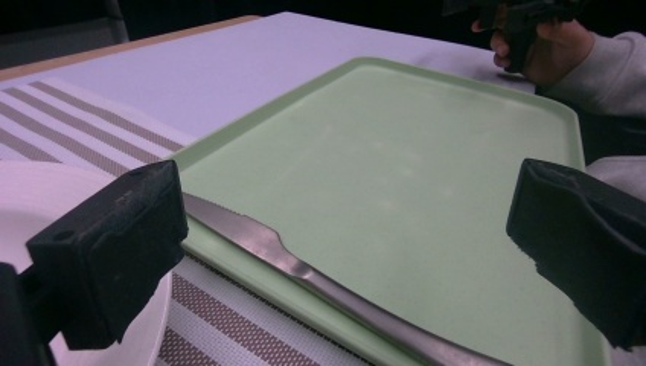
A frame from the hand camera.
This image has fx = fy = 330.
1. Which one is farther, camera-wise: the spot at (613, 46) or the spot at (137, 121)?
the spot at (613, 46)
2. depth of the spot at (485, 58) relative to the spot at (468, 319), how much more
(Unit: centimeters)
39.8 centimetres
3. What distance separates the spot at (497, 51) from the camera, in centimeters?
45.0 centimetres
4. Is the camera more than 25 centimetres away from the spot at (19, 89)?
yes
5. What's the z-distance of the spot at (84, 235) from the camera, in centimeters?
5.6 centimetres
